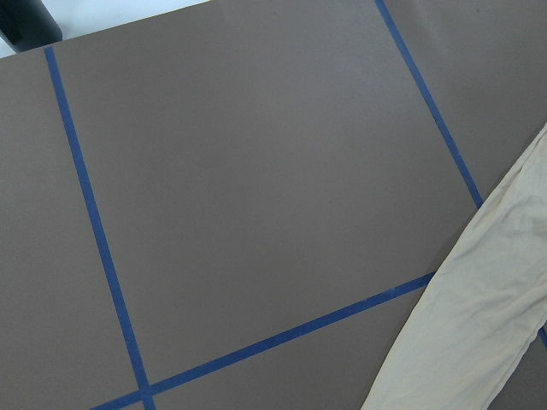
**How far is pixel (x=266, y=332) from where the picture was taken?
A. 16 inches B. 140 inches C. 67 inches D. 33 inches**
A

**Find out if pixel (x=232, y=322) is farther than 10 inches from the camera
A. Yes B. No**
A

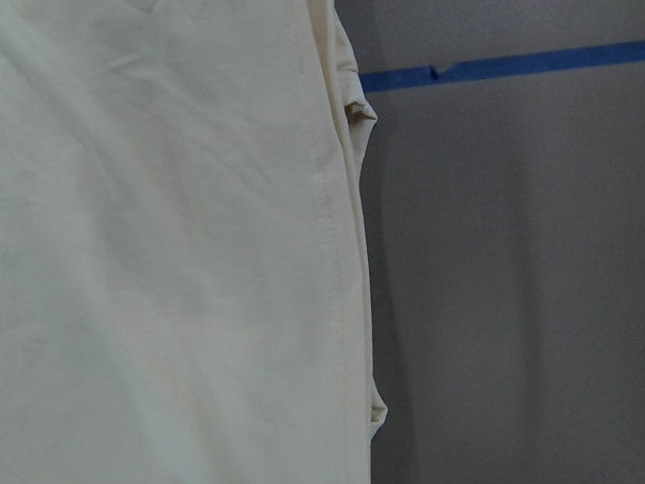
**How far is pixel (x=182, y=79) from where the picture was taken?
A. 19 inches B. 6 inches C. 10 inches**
C

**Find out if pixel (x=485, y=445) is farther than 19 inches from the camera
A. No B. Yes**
A

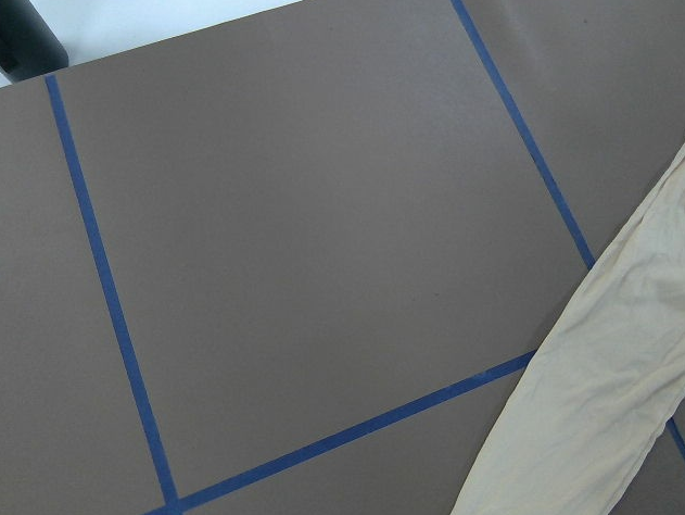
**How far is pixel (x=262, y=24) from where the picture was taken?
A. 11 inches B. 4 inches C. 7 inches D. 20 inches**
D

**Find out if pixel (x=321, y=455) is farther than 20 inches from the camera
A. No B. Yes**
A

